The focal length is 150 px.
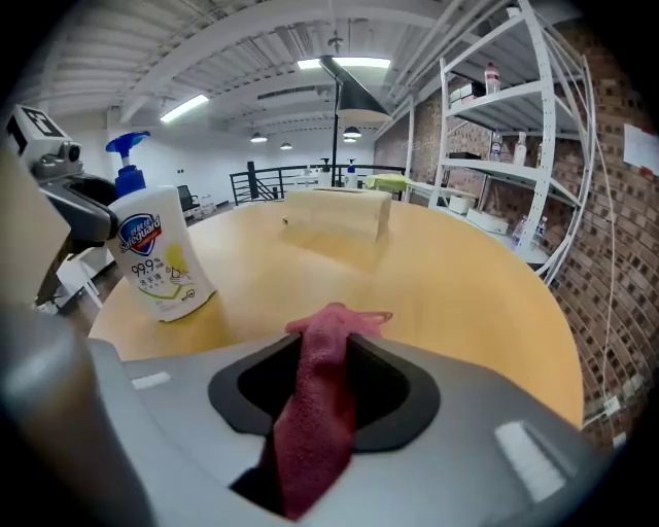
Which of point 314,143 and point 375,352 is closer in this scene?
point 375,352

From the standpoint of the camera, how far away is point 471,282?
0.18 meters

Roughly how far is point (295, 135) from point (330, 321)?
5.96m

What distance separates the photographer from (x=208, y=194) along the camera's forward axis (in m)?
3.36

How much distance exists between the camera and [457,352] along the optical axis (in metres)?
0.10

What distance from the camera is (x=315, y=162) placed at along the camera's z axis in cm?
471.9

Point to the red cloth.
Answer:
[322,412]

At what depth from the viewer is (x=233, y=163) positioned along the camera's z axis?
378.5 centimetres

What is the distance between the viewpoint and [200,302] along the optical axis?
16.0cm

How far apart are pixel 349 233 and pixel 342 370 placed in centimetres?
25.2

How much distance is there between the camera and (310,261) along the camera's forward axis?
239 millimetres

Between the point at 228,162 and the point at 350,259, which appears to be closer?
the point at 350,259

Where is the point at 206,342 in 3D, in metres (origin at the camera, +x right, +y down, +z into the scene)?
(-0.120, 0.083, 0.121)

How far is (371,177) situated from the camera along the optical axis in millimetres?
2224

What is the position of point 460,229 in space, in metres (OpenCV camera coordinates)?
(0.382, -0.084, 0.360)

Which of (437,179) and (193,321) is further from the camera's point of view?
(437,179)

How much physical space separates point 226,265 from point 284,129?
5.89 metres

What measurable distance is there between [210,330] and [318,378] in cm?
12.7
